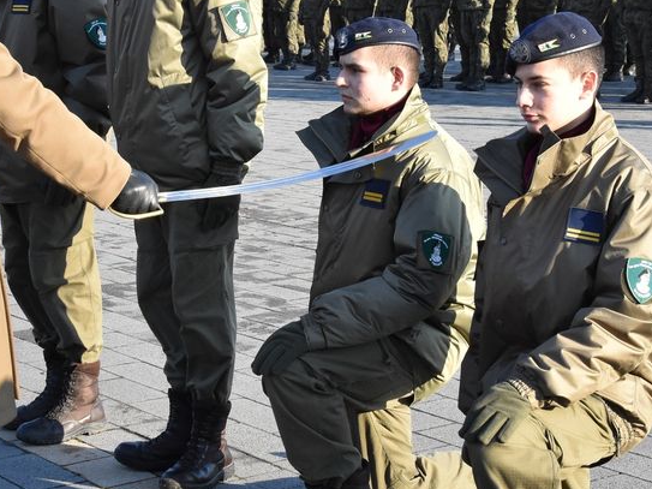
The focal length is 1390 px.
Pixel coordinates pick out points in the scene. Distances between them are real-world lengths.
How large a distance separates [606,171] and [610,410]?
649mm

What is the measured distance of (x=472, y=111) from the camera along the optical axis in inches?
673

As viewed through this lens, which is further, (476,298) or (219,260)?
(219,260)

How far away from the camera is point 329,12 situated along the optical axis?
2362 cm

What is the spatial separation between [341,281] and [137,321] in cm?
295

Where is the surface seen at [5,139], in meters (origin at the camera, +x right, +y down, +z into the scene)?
(-0.85, -0.28, 3.66)

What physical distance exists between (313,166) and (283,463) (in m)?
7.77

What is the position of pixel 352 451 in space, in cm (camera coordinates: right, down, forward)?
(8, 63, 423)

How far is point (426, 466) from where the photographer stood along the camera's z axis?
4.62 m

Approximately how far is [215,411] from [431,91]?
15.7 m

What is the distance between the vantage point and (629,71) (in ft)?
74.3

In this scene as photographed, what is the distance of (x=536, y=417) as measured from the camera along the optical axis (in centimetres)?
362

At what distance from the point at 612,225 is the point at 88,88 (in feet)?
8.37

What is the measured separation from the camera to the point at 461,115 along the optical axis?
16.5 m

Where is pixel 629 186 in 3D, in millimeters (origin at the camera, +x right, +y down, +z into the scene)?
(807, -153, 3696)

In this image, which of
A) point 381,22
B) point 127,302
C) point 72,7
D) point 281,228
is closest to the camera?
point 381,22

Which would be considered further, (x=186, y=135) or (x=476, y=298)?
(x=186, y=135)

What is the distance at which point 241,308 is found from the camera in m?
7.34

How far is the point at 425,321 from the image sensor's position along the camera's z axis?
4.37 m

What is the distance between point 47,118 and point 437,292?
4.14 feet

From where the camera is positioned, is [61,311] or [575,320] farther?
[61,311]

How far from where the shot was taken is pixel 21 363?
6.40m

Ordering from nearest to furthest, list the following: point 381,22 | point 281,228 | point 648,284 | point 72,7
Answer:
point 648,284
point 381,22
point 72,7
point 281,228
